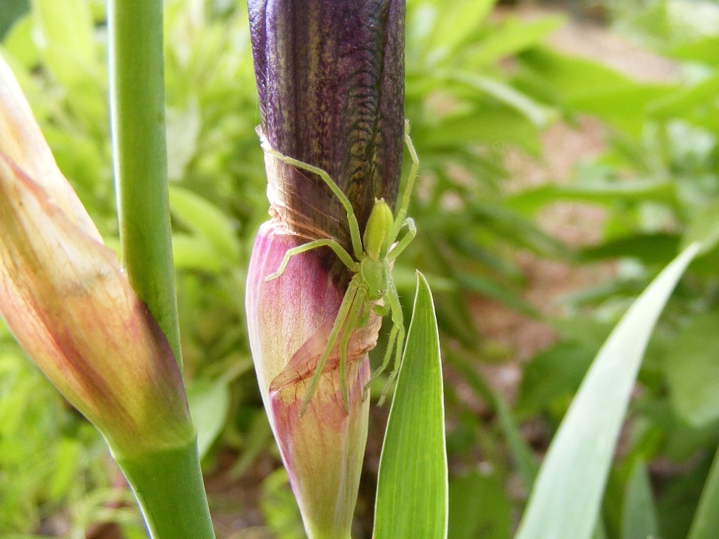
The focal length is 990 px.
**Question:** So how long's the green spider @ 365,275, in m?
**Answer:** Best guess, 0.037 meters.

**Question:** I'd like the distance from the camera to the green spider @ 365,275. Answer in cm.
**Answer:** Estimated at 12.4 centimeters.

